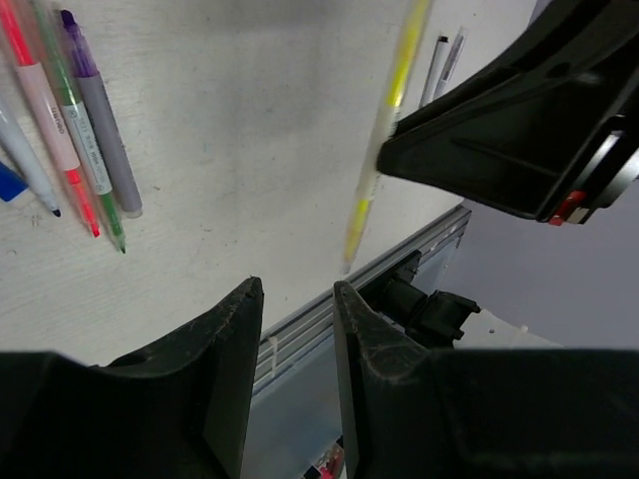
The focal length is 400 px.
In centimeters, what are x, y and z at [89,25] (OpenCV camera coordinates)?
(-10.3, -9.6, 17.5)

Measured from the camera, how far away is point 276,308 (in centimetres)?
41.9

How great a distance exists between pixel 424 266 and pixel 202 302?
0.518 metres

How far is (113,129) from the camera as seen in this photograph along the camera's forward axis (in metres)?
0.196

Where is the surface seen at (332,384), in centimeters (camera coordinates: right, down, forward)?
(2.3, 25.0, 68.3)

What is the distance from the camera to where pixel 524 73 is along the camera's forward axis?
178 millimetres

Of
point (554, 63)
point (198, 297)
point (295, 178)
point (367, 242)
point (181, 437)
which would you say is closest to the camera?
point (181, 437)

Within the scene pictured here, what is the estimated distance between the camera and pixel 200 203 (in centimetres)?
27.2

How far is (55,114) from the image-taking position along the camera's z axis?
0.174m

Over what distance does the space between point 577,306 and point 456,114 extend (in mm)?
704

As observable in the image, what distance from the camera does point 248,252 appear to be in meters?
0.338

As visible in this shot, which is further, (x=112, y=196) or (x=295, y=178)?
(x=295, y=178)

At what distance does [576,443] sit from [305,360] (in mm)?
532

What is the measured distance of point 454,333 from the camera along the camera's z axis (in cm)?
51.6

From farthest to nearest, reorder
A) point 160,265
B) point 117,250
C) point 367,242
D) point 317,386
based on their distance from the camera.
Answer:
point 317,386
point 367,242
point 160,265
point 117,250

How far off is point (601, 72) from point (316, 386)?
1.878 ft

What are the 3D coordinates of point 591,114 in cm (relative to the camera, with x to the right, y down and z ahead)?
(11.0, -5.0, 16.2)

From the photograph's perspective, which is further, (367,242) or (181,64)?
(367,242)

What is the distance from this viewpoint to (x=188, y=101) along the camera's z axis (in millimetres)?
230

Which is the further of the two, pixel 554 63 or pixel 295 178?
pixel 295 178

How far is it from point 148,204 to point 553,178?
0.717ft

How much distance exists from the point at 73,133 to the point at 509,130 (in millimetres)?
199

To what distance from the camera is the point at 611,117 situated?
159mm
